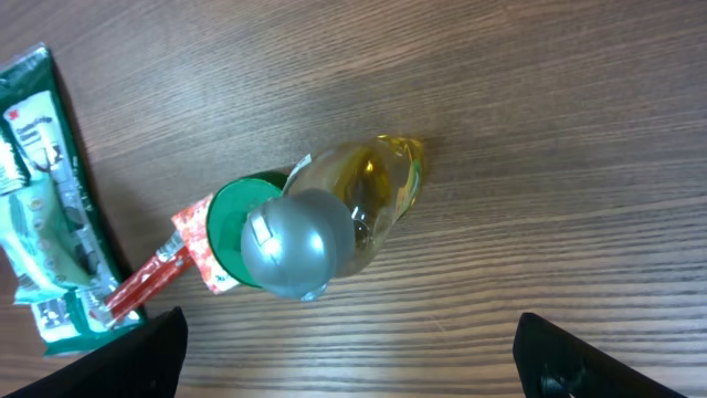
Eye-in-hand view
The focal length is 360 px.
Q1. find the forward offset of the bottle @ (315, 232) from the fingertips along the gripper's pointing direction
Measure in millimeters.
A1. 16 mm or so.

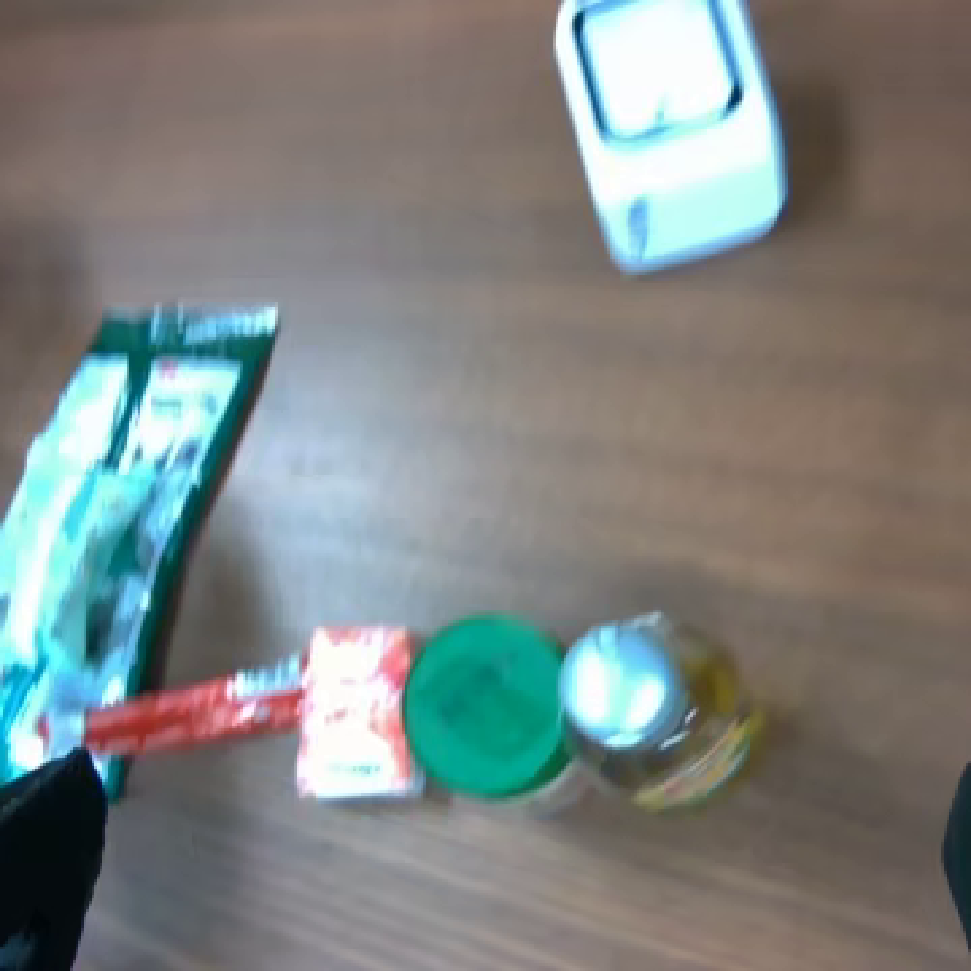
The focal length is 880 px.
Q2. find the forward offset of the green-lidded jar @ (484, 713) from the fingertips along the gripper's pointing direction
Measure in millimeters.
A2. 182 mm or so.

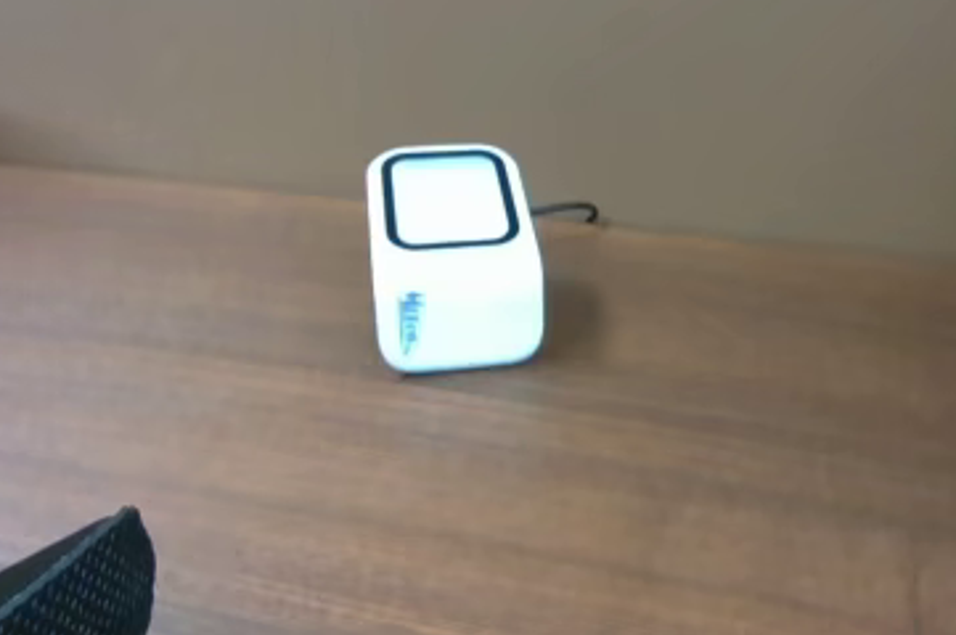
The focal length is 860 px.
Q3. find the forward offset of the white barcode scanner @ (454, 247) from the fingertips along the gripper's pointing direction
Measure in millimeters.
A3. 352 mm or so.

